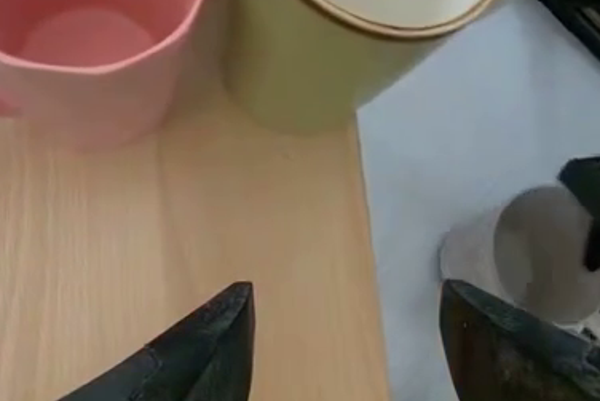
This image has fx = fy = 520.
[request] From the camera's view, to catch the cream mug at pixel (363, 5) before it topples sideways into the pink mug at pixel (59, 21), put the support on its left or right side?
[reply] left
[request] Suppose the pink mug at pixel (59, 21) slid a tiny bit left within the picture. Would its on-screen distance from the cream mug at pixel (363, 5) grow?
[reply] yes
